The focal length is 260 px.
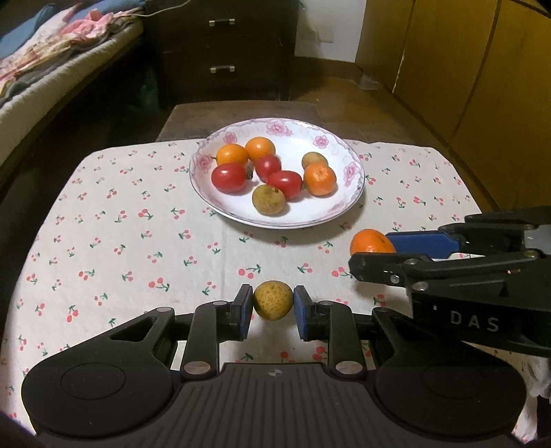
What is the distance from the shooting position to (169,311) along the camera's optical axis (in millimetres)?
96

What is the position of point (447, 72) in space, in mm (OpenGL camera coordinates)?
(580, 536, -592)

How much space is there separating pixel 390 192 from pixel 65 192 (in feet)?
1.405

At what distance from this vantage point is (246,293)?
5.40 inches

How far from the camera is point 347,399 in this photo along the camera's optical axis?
0.047 m

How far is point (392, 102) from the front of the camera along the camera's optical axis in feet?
3.175

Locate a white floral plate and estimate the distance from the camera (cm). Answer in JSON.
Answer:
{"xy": [351, 172], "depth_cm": 27.0}

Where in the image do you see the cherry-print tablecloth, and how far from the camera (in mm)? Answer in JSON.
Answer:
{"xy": [121, 241], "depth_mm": 226}

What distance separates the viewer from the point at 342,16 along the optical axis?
3.143 feet

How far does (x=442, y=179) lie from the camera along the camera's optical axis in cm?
31.7

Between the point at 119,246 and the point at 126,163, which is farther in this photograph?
the point at 126,163

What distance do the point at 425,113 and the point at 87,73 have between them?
3.454 ft

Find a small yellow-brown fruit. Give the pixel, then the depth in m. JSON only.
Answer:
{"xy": [273, 300], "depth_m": 0.147}

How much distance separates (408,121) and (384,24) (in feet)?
1.655

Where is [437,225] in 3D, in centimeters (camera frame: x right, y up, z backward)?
(19.5, 0.8, -26.4)

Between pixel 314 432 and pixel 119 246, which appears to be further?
pixel 119 246

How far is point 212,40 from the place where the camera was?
0.730m

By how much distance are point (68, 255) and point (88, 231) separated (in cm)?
3.7

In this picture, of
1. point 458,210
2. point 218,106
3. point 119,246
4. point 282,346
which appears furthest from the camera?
point 218,106

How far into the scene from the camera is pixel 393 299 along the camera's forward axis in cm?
20.8
